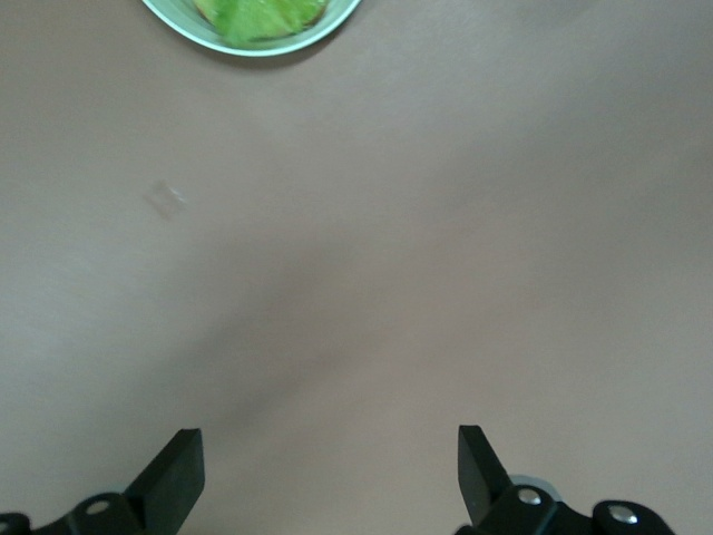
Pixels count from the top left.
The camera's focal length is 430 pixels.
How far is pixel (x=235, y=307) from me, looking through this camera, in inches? 16 inches.
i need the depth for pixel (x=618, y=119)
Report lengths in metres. 0.38 metres.
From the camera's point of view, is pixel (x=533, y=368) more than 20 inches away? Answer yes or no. No.
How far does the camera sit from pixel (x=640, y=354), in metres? 0.45 metres.
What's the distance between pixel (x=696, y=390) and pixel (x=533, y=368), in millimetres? 192 millimetres.
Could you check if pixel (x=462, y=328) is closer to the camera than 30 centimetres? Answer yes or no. No.
